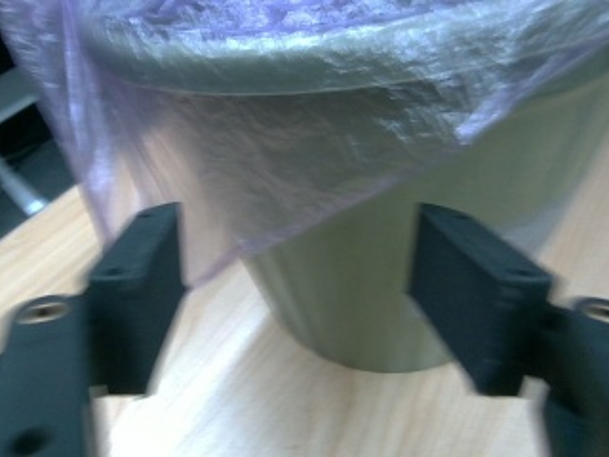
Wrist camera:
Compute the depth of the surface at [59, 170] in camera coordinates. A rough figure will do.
It's about 1.67m away.
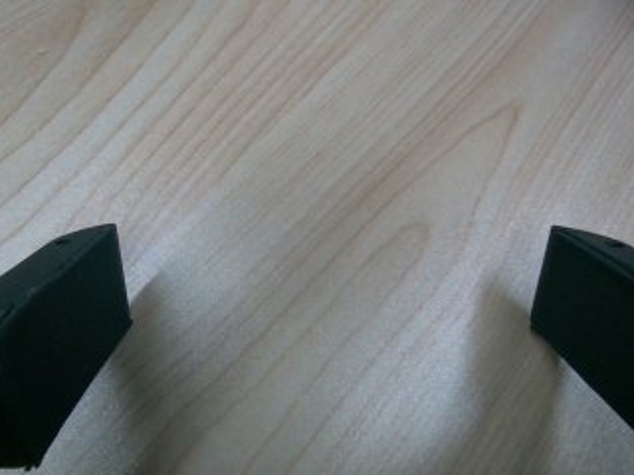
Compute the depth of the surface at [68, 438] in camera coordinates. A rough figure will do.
It's about 0.09m away.
